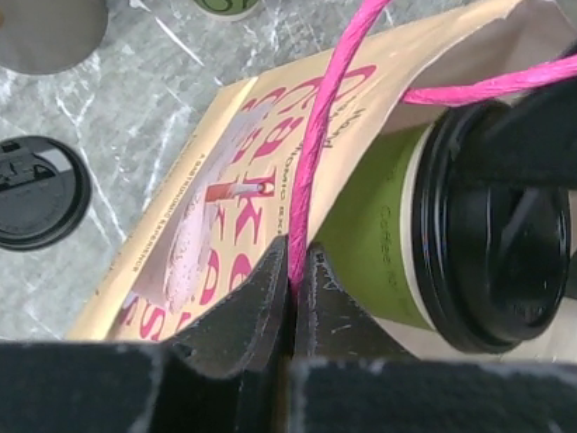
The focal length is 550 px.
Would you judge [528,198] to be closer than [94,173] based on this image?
Yes

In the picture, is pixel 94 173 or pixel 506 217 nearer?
pixel 506 217

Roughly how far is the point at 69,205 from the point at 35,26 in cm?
13.3

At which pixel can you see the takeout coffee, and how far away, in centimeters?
(438, 225), 16.1 centimeters

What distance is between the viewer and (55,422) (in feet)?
0.108

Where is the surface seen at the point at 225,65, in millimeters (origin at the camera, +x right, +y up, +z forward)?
(-54, 130, 472)

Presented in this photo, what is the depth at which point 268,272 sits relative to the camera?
116mm

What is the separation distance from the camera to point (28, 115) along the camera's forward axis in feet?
1.476

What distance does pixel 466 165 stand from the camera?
6.30 inches

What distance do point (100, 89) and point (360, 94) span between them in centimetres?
35.8

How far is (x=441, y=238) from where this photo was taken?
16.1cm

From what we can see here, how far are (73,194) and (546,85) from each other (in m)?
0.361

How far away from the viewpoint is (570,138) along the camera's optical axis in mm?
136

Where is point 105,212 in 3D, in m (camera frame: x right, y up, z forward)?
(-0.141, 0.003, 0.435)

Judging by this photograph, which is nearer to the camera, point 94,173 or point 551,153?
point 551,153

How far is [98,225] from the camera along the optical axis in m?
0.432

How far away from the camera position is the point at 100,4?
45.4 cm
